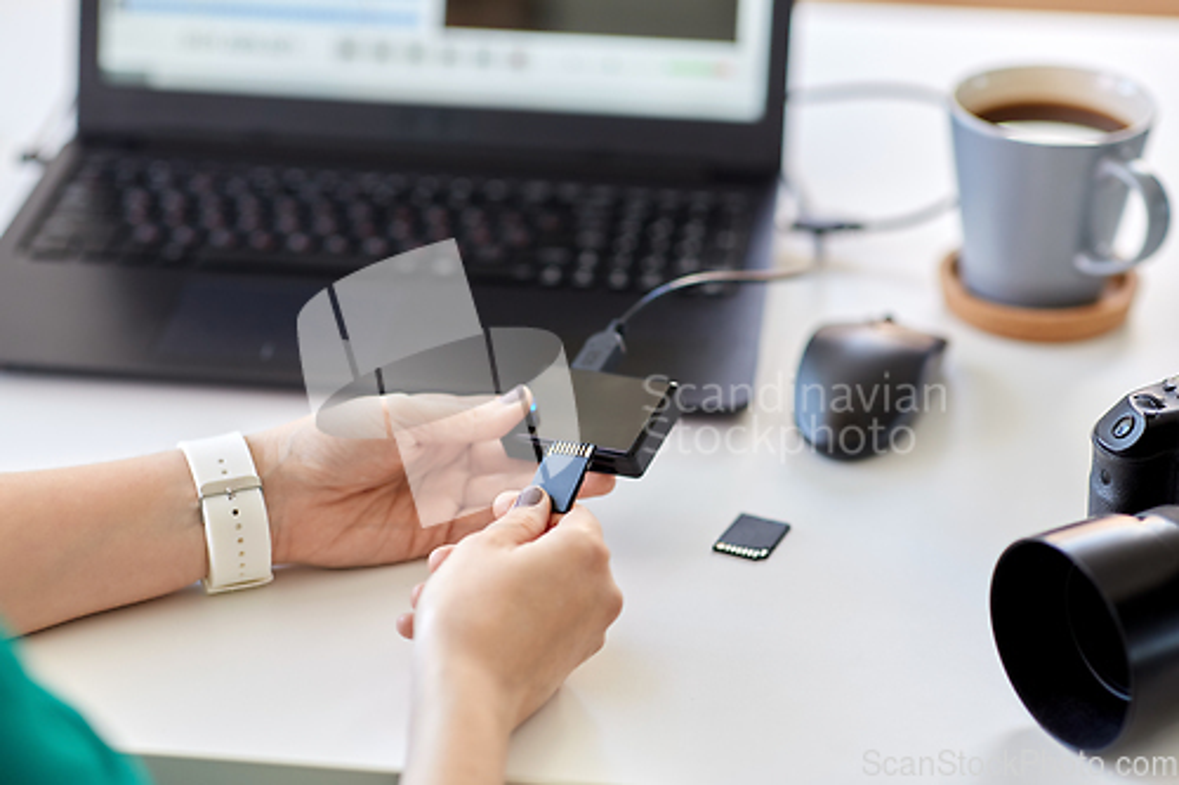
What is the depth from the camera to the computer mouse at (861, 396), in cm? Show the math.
Opposite edges: (795, 380), (936, 381)
Actual size across the line of sight ≈ 8.2 cm
Apparent size = sqrt((936 - 795)^2 + (381 - 380)^2) = 141 px
Focal length ≈ 1180 px
Distance = focal length * actual size / apparent size = 1180 * 8.2 / 141 = 68.6 cm
